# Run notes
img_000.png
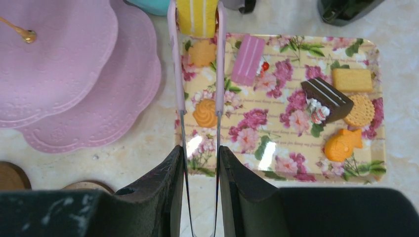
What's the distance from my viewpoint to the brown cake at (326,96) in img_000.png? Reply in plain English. About 28.6 centimetres from the camera.
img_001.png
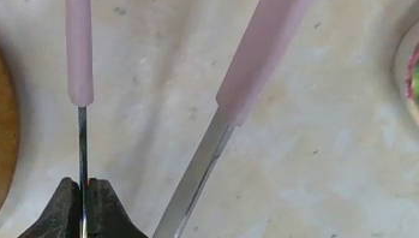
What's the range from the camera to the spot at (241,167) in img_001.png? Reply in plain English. Its depth is about 18.8 centimetres.
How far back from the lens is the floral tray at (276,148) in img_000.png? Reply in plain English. 31.0 centimetres, roughly.
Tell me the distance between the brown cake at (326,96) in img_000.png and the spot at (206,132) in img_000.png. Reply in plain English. Roughly 17.3 centimetres in a straight line.
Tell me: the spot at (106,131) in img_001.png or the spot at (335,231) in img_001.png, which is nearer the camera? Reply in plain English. It looks like the spot at (106,131) in img_001.png is nearer.
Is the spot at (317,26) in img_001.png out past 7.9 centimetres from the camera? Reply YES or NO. YES
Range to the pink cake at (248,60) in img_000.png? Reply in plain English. Its depth is about 30.1 centimetres.
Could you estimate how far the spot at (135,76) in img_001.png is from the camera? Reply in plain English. Somewhere near 16.6 centimetres.
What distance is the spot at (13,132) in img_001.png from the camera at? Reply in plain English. Somewhere near 15.0 centimetres.
